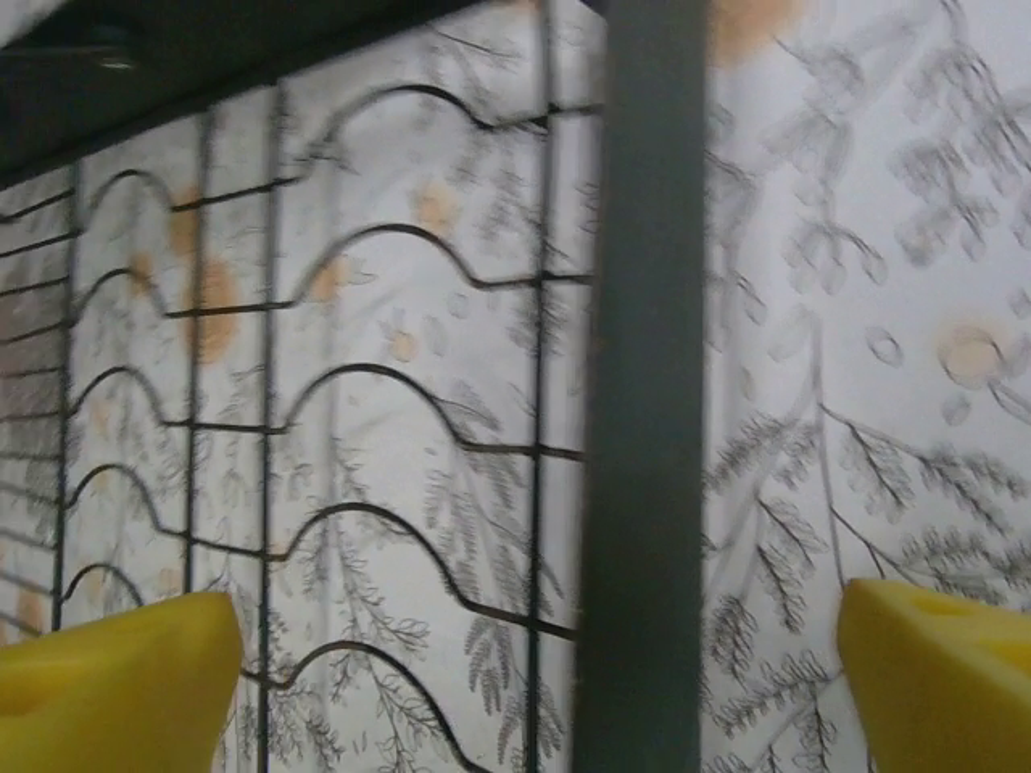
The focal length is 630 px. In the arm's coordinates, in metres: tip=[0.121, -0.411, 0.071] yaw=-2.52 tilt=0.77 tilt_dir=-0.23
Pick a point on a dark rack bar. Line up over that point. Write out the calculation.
Dark rack bar: at (645, 388)
Where the gripper would land: (663, 561)
Offset right in the picture ≈ -0.003 m
Offset up in the picture ≈ 0.038 m
Picture right, in the arm's axes = (cos(yaw), sin(yaw)) = (cos(-2.52), sin(-2.52)) = (-0.813, -0.582)
Picture up, in the arm's axes = (-sin(yaw), cos(yaw)) = (0.582, -0.813)
Move = offset right × picture right + offset up × picture up = -0.003 × (-0.813, -0.582) + 0.038 × (0.582, -0.813) = (0.025, -0.029) m
New position = tip + move = (0.121, -0.411) + (0.025, -0.029) = (0.146, -0.440) m
Length of the move = √(0.025² + (-0.029)²) = 0.038 m
Lined up before moving (within 0.02 m)? 0.038 ≥ 0.02, so no
